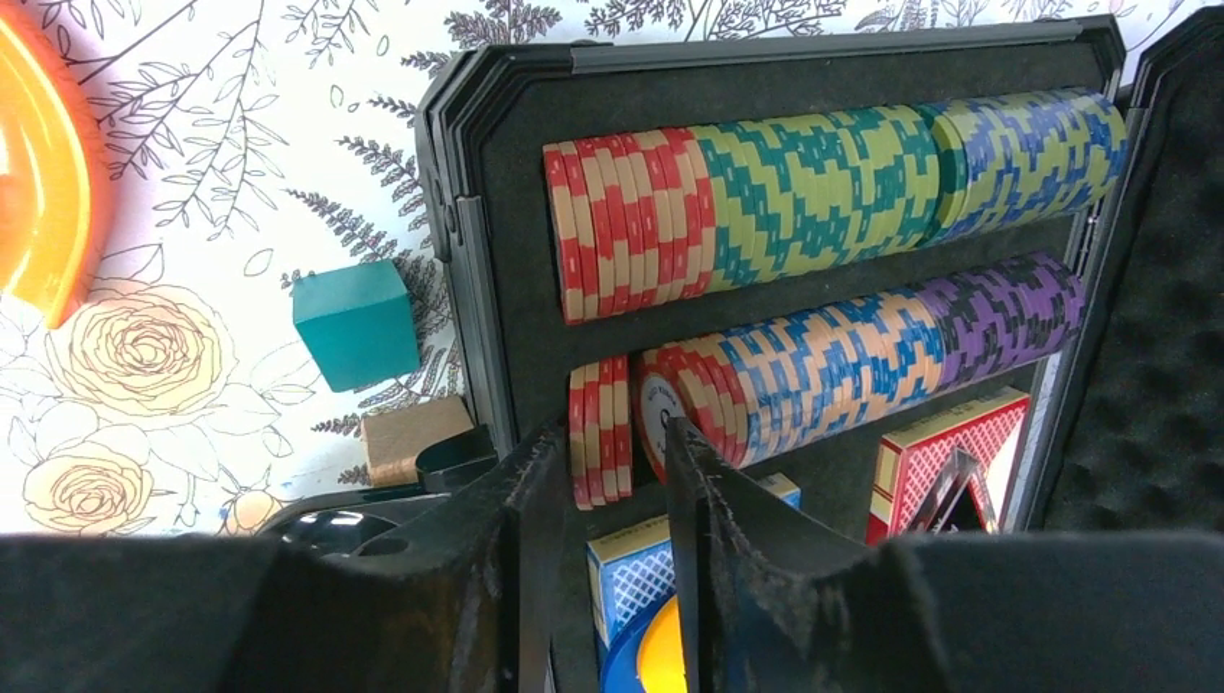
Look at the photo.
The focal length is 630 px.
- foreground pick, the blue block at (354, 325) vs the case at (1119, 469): blue block
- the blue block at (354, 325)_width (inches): 1.0
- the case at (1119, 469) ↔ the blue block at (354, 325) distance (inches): 11.1
